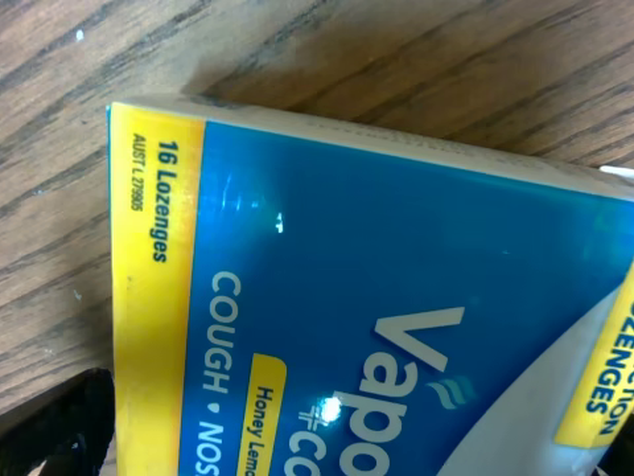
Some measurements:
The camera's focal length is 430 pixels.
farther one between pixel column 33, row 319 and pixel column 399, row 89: pixel column 33, row 319
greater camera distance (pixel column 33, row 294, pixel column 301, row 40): pixel column 33, row 294
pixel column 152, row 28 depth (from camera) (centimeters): 7.4
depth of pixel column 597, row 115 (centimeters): 7.5
